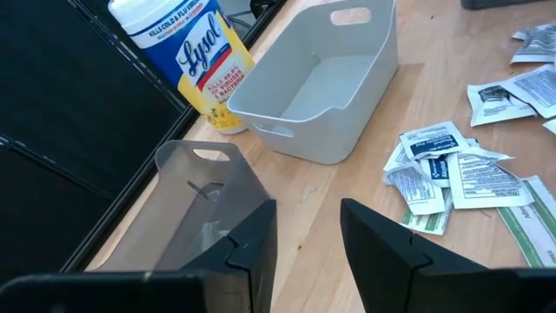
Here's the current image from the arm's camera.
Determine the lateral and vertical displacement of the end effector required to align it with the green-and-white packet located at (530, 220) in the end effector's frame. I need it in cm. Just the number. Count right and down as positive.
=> (+16.6, +5.2)
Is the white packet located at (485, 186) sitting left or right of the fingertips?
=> right
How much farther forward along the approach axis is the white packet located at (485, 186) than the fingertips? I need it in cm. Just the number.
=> 10.2
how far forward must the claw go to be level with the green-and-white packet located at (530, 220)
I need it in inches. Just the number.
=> 2.9
